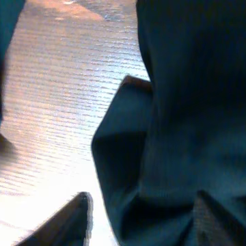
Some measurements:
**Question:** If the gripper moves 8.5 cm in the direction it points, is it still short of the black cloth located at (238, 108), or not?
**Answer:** no

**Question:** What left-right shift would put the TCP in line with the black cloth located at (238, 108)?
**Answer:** Should be 65 mm to the right.

